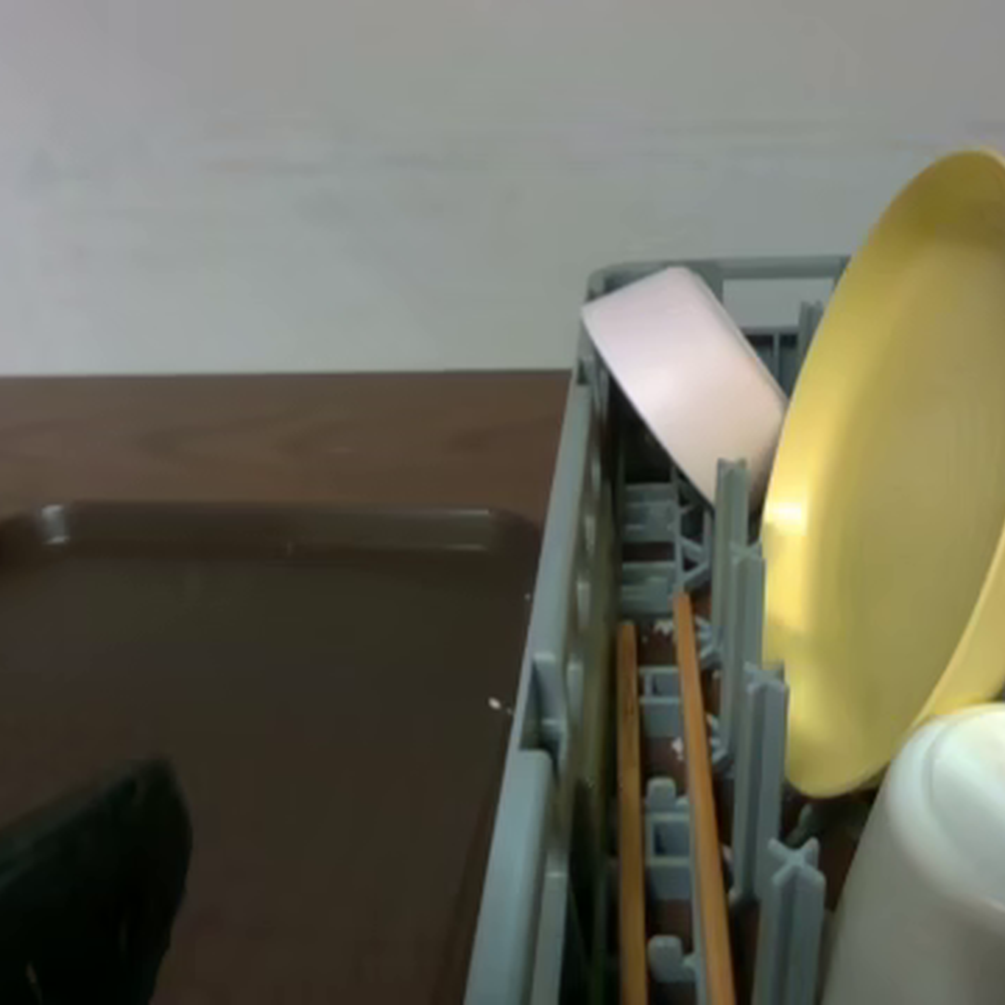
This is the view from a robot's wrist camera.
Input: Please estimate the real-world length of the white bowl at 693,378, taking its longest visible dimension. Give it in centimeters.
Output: 9.6 centimeters
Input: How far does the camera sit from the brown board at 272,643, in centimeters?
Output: 37.9 centimeters
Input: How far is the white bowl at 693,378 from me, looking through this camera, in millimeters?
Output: 346 millimeters
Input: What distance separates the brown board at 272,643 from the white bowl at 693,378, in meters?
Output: 0.206 meters
